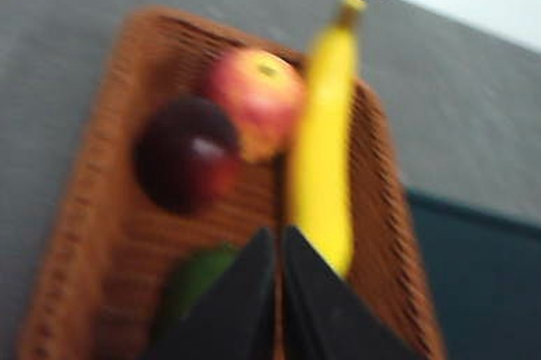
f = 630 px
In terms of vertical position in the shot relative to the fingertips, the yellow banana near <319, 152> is further up.
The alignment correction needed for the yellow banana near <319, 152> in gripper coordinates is 1.0 inches to the right and 4.3 inches down.
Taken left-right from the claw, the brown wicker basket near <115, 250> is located 3.5 inches to the left.
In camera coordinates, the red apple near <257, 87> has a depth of 15.7 inches.
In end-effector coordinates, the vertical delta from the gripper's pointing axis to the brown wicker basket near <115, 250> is 5.0 inches down.
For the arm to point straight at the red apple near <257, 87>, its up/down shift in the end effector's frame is 2.5 inches down.
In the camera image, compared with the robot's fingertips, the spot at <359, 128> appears higher.
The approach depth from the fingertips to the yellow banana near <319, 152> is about 10.5 inches.
